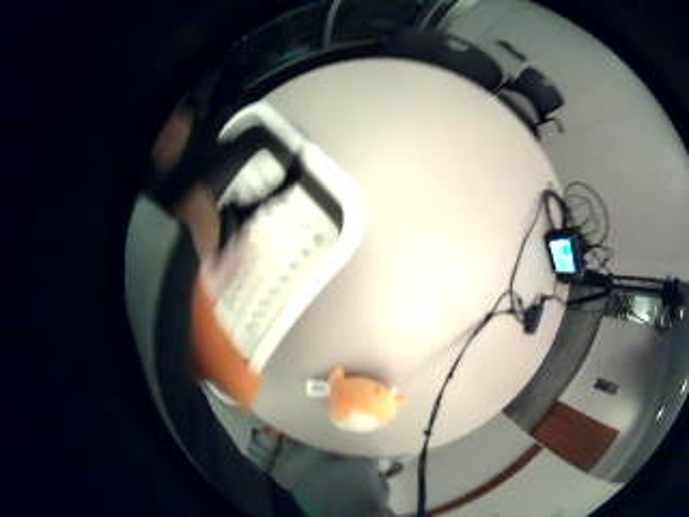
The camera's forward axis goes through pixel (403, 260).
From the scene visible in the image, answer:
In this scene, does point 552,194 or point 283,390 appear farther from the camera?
point 552,194

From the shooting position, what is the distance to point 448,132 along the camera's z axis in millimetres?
304

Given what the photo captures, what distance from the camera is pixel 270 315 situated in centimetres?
19.4

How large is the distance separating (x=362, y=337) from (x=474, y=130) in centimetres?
50.2

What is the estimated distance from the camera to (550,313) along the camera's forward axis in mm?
421

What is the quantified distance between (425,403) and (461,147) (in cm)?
59.0

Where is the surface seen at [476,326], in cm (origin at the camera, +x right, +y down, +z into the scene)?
(15.6, 14.1, 34.2)

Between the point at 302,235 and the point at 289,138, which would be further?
the point at 302,235

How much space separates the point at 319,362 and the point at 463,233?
13.99 inches

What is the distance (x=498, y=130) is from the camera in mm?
345

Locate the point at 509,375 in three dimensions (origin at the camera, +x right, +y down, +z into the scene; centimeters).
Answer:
(31.1, 34.1, 38.6)

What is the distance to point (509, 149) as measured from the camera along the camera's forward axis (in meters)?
0.353

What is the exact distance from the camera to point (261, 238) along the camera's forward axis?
0.188 metres

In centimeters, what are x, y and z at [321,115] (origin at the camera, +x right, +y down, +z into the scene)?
(-14.2, -25.2, 21.3)

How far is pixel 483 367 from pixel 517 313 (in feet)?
0.524

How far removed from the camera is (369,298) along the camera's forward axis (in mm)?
274

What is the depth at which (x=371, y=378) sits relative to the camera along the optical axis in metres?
0.277

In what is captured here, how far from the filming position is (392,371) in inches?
11.53

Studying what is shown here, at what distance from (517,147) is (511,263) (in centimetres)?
34.1

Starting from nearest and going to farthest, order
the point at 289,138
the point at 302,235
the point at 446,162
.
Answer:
1. the point at 289,138
2. the point at 302,235
3. the point at 446,162

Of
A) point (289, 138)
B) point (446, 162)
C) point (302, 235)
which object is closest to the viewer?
point (289, 138)

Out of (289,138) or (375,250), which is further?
(375,250)

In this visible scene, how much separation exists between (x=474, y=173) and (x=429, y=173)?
10.8 centimetres
